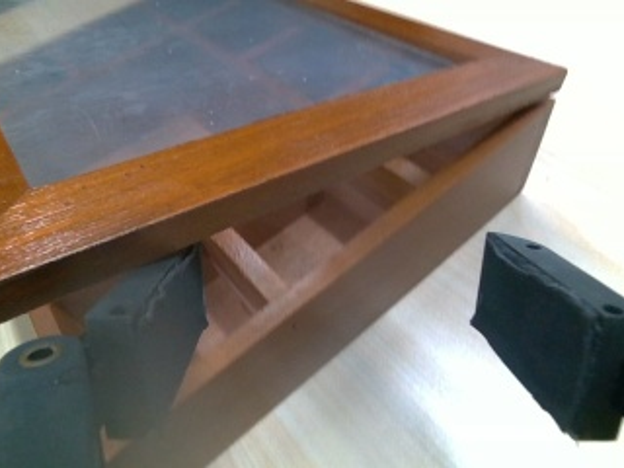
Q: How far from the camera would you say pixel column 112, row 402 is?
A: That's 6.6 cm.
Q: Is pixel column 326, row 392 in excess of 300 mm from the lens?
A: No.
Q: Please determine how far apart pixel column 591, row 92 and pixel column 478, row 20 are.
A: Roughly 10.6 cm in a straight line.
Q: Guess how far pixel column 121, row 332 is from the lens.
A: It's 6.3 cm away.
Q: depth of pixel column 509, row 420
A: Estimated at 14.7 cm.
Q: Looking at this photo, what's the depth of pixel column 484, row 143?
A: 15.8 cm or so.
